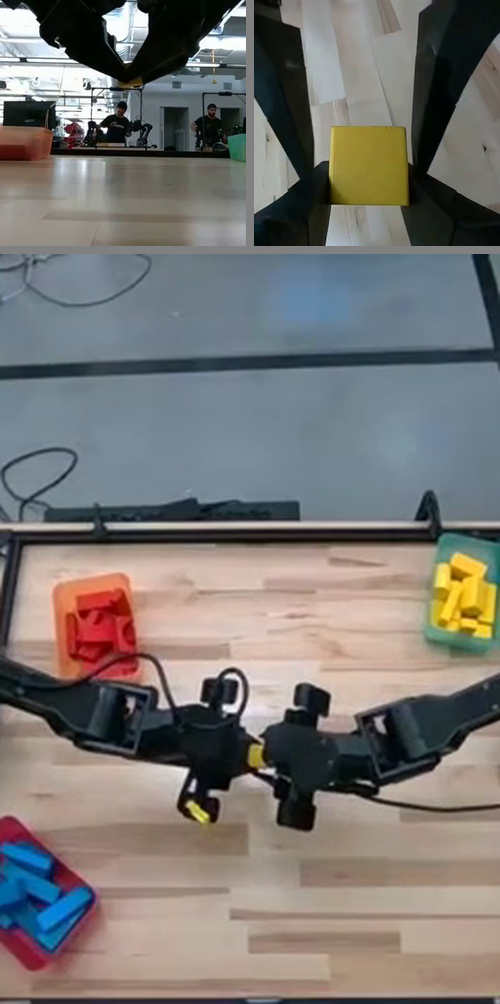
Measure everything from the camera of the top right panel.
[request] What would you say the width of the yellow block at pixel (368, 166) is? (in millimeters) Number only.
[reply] 29
